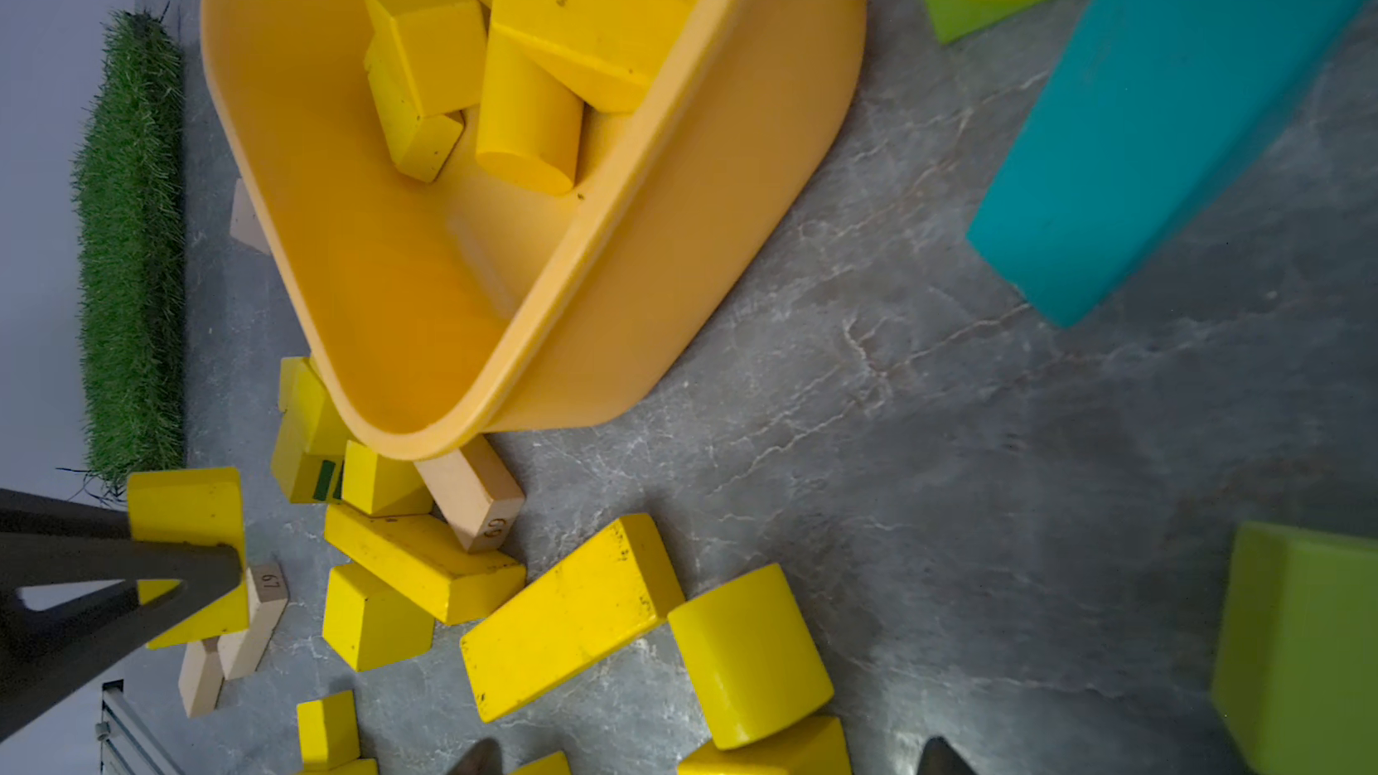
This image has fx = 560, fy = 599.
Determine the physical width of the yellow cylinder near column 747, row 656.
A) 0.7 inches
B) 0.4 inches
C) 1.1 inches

C

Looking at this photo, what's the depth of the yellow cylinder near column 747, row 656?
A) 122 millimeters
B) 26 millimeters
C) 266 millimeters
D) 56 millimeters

A

